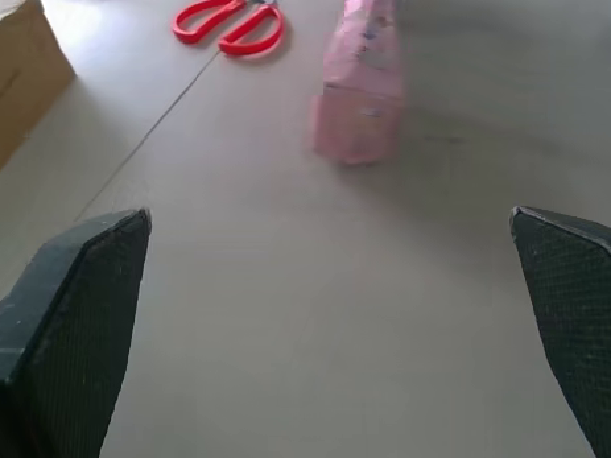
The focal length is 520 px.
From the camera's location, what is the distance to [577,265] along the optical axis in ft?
0.270

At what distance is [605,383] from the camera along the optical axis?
0.246ft

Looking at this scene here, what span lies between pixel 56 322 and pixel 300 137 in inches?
12.05

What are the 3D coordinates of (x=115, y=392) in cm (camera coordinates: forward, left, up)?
(7.8, 2.9, -2.5)

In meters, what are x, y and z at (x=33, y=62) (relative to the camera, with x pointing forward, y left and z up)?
(0.378, 0.206, 0.127)

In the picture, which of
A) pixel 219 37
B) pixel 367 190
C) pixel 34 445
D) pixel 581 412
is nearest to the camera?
pixel 34 445

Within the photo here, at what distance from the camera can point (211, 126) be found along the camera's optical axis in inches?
14.71

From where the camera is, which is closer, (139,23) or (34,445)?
(34,445)

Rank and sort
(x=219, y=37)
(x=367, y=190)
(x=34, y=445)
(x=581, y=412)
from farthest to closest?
(x=219, y=37), (x=367, y=190), (x=581, y=412), (x=34, y=445)

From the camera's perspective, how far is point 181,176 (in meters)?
0.346

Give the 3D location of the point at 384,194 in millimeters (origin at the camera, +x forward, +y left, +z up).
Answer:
(321, -48, 21)

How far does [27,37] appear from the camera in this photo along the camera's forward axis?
36.8cm

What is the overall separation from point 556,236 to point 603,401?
0.026 m

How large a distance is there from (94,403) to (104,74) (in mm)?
408

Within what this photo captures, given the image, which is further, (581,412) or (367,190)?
(367,190)

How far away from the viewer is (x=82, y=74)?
0.425 m

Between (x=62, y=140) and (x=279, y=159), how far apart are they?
6.61 inches

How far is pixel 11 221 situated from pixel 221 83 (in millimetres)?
181

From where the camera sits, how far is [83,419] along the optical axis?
6.8cm

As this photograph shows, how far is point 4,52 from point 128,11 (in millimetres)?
157

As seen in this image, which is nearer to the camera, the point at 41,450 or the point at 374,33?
the point at 41,450

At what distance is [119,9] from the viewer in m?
0.481

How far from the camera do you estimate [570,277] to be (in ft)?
0.275
